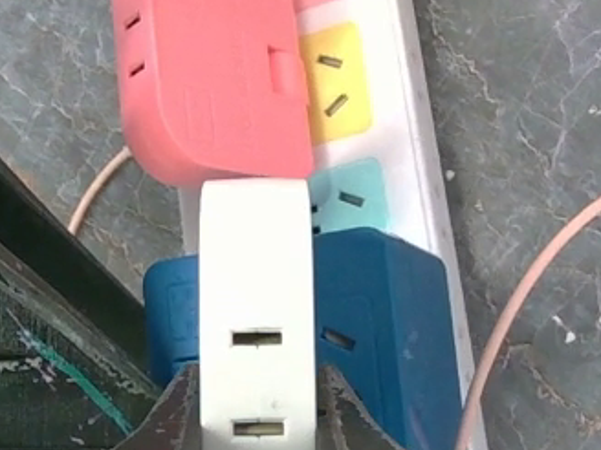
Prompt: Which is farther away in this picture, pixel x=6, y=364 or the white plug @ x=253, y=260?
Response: pixel x=6, y=364

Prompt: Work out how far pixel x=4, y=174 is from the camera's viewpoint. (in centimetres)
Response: 19.9 centimetres

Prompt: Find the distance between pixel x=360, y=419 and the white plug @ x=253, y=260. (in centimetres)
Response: 2.8 centimetres

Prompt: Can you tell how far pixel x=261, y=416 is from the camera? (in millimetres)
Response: 114 millimetres

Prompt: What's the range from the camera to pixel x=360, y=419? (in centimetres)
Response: 11.2 centimetres

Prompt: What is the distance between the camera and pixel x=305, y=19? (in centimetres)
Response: 24.2 centimetres

